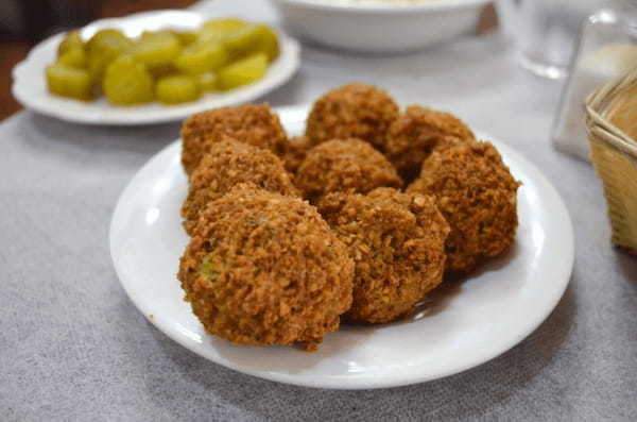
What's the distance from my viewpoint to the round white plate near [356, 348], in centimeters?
Close to 33cm.
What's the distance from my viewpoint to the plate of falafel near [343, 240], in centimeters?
Close to 35cm.
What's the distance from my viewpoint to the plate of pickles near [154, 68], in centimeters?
Close to 51cm.
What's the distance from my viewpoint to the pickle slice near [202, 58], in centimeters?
Close to 51cm.
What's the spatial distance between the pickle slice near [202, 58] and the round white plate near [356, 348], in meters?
roughly 0.23m
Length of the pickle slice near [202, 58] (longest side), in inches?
It's 1in long.
